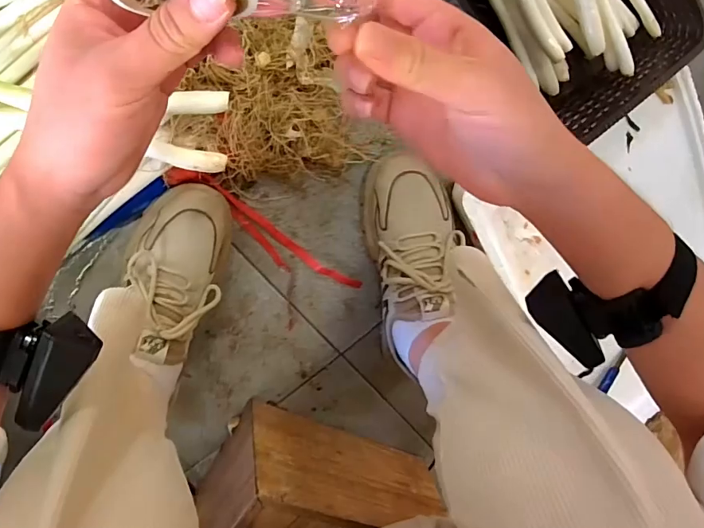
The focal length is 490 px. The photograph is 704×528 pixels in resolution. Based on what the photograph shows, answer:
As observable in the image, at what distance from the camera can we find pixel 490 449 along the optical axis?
31.0 cm

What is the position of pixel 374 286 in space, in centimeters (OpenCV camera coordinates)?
(2.8, 2.8, 62.0)

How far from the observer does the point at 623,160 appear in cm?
62.8

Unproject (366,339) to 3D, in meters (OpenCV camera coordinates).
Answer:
(0.019, 0.098, 0.639)

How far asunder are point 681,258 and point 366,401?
0.51 meters

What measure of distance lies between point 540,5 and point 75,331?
1.801ft

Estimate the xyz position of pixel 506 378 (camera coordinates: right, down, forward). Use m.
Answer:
(0.113, 0.079, 0.332)

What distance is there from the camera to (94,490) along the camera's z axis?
0.22 m

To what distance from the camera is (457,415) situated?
0.36m

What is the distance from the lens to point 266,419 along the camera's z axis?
1.951 feet

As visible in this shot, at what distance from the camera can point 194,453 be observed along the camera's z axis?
65.3 centimetres

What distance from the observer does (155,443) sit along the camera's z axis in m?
0.32

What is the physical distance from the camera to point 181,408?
635 mm

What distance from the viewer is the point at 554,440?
0.868 ft

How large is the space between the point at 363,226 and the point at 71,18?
43.6 cm
